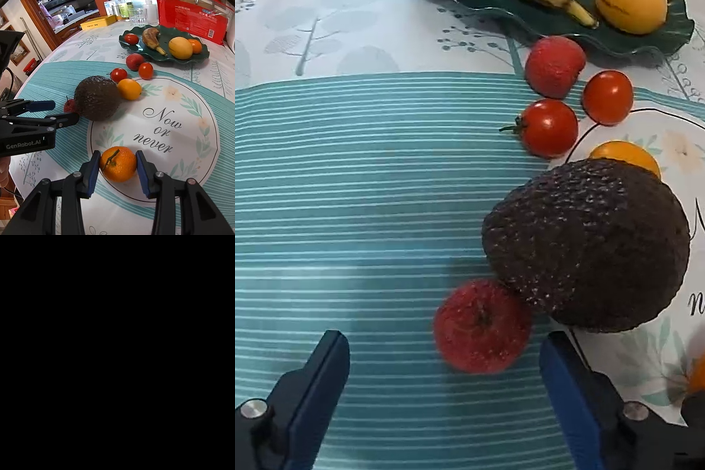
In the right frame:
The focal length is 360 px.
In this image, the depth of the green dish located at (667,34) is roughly 19.8 centimetres.
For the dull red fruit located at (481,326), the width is 3.1 centimetres.
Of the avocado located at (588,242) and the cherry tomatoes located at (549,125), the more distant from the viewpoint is the cherry tomatoes.
